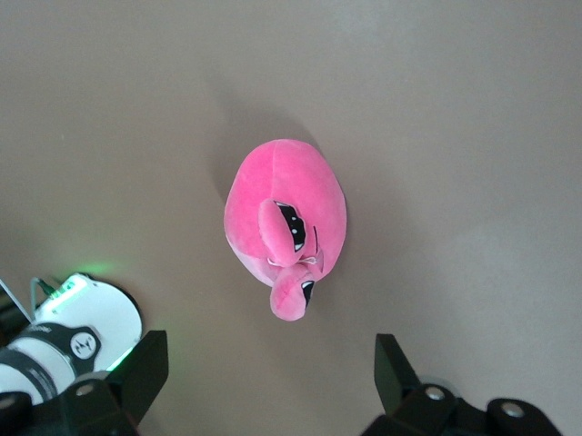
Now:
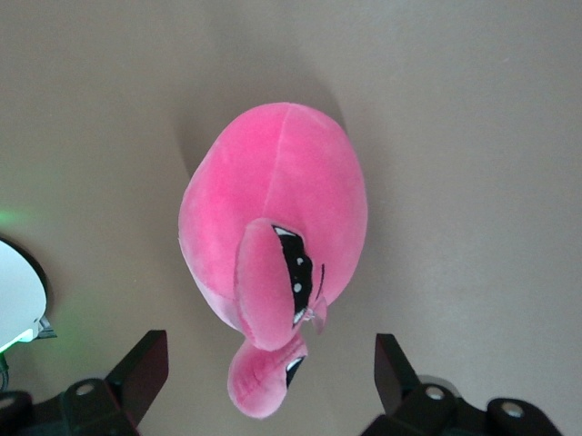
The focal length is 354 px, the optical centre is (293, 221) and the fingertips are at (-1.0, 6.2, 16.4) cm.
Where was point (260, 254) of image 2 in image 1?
[268, 213]
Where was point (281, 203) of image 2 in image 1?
[279, 194]
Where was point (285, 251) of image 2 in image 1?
[283, 212]
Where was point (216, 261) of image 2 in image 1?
[250, 237]
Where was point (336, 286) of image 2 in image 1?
[330, 243]
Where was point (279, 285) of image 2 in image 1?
[281, 227]
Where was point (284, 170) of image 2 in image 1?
[278, 176]
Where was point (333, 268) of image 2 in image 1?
[322, 228]
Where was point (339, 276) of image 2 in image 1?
[329, 234]
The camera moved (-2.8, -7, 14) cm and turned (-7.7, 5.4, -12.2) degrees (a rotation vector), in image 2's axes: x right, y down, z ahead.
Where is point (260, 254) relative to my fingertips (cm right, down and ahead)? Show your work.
Same point in image 1: (268, 213)
Lens distortion: small
With the camera's turn undone = (268, 213) rotated by (7.7, -5.4, 12.2) degrees = (241, 156)
Parallax in y = 156 - 254 = -98 px
Pixels from centre = 156 - 221 = -65 px
Depth = (focal length · move down - pixels from centre · move ahead) / parallax = (354 · (-7) - (-65) · 14) / (-98) = (-2478 - (-910)) / (-98) = -1568 / (-98) = 16.0 cm
Right of the camera = (x - centre x) · depth / focal length = (260 - 293) · 16.0 / 354 = -1.5 cm
Down from the camera = (y - centre y) · depth / focal length = (254 - 221) · 16.0 / 354 = 1.5 cm
Offset = (right, down, depth) - fingertips = (-1.5, 1.5, 16.0) - (-1.0, 6.2, 16.4) = (-0.5, -4.7, -0.4) cm
Between the fingers? no
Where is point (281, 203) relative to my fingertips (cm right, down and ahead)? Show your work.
Same point in image 1: (279, 194)
Lens distortion: small
With the camera's turn undone = (279, 194) rotated by (7.7, -5.4, 12.2) degrees = (256, 139)
Parallax in y = 139 - 203 = -64 px
Pixels from centre = 139 - 221 = -82 px
Depth = (focal length · move down - pixels from centre · move ahead) / parallax = (354 · (-7) - (-82) · 14) / (-64) = (-2478 - (-1148)) / (-64) = -1330 / (-64) = 20.8 cm
Right of the camera = (x - centre x) · depth / focal length = (281 - 293) · 20.8 / 354 = -0.7 cm
Down from the camera = (y - centre y) · depth / focal length = (203 - 221) · 20.8 / 354 = -1.1 cm
Offset = (right, down, depth) - fingertips = (-0.7, -1.1, 20.8) - (-1.0, 6.2, 16.4) = (0.3, -7.3, 4.4) cm
Between the fingers? no
